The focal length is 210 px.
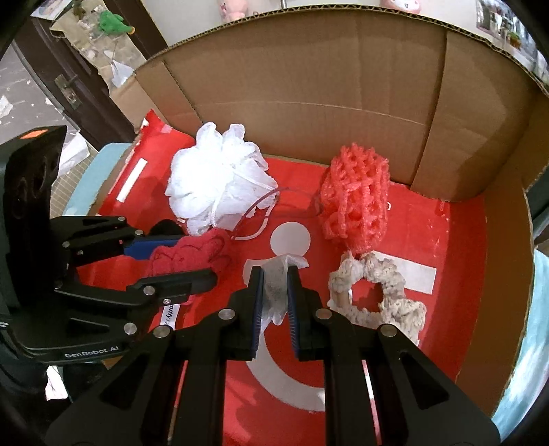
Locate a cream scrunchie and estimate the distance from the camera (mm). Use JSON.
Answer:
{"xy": [377, 295], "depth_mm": 130}

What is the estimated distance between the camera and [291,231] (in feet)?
0.555

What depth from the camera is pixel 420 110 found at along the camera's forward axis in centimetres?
9.2

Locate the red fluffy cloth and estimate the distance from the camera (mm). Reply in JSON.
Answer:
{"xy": [192, 254], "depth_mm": 137}

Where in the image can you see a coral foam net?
(353, 195)

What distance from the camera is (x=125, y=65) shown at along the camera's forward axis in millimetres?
715

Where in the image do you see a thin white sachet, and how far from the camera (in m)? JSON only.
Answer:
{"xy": [274, 291], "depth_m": 0.120}

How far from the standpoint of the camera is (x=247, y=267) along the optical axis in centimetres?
15.5

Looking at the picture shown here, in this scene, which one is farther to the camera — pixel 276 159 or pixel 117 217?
pixel 276 159

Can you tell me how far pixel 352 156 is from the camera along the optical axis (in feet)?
0.434

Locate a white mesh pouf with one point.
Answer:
(216,182)

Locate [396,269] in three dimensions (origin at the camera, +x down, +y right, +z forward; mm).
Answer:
(37, 91, 134)

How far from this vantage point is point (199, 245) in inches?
5.61

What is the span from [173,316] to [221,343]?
0.125 m

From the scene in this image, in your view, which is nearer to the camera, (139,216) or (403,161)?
(403,161)

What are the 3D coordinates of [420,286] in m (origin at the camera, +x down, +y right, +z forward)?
(0.049, 0.108, 0.122)

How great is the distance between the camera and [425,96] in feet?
0.270

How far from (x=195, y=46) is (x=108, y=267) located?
0.241 metres

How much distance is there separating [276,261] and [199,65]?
16.2cm

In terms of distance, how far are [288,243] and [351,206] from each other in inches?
2.74

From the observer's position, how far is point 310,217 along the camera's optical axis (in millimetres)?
170

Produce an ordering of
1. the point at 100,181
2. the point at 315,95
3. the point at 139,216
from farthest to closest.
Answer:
the point at 100,181, the point at 139,216, the point at 315,95
